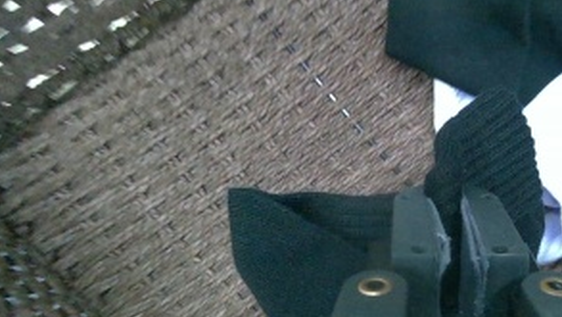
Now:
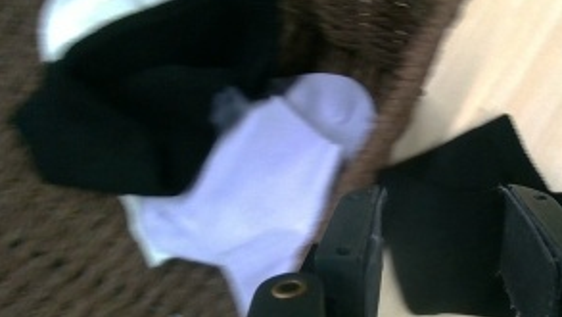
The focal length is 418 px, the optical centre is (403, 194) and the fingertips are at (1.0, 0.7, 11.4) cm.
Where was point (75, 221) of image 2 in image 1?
[382, 95]
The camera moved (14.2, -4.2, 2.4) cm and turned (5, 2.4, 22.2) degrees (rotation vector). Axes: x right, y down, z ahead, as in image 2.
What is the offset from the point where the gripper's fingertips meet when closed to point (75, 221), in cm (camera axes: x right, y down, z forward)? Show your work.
Match in image 1: (382, 95)
Lens distortion: small
With the camera's turn undone = (382, 95) rotated by (-5, -2.4, -22.2) degrees = (337, 150)
Disparity in x = 337 - 75 = 262 px
Pixels from centre = 337 - 403 = -66 px
Depth = (focal length * move right - pixels from centre * move ahead) / disparity = (418 * 14.2 - (-66) * 2.4) / 262 = (5935.6 - (-158.4)) / 262 = 6094 / 262 = 23.3 cm
Right of the camera ≈ -18.5 cm
Down from the camera ≈ 1.5 cm
From the fingertips = (right, down, depth) - fingertips = (-18.5, 1.5, 23.3) - (1.0, 0.7, 11.4) = (-19.5, 0.8, 11.9) cm
If I closed now, would that point be between the fingertips? no
